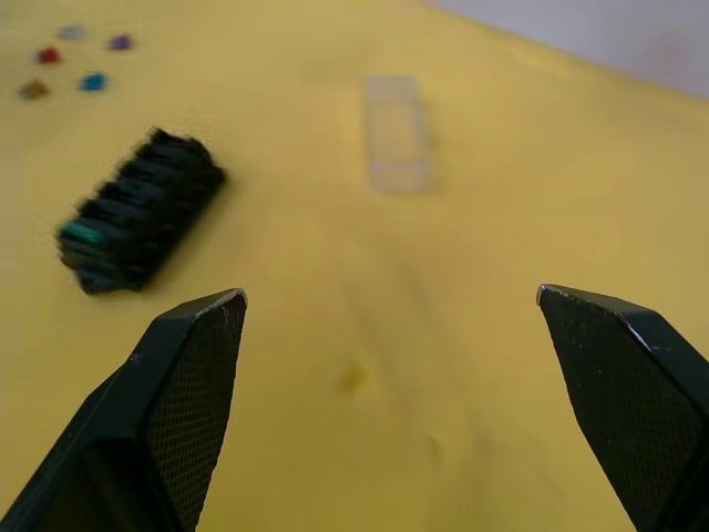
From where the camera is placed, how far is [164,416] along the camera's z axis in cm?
6.1

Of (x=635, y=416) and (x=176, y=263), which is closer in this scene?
(x=635, y=416)

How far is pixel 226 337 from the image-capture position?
0.292 ft

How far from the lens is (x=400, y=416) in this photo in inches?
7.48

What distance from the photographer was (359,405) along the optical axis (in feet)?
0.63

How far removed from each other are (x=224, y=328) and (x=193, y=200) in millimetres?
178

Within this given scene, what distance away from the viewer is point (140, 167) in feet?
0.77

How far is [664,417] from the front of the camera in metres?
0.06

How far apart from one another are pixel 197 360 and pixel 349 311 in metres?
0.15

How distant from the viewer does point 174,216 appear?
236mm

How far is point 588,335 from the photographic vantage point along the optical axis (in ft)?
0.27

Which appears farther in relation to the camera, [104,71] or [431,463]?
[104,71]

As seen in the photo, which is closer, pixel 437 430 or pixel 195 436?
pixel 195 436

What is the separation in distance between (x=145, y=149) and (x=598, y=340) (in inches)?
9.62

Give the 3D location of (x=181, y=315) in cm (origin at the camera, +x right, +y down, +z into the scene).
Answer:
(-3.0, 0.9, 7.6)

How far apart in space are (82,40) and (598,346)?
459 mm

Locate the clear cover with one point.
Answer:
(397,131)

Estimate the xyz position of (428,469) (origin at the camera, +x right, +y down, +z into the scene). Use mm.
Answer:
(30, 82, 175)
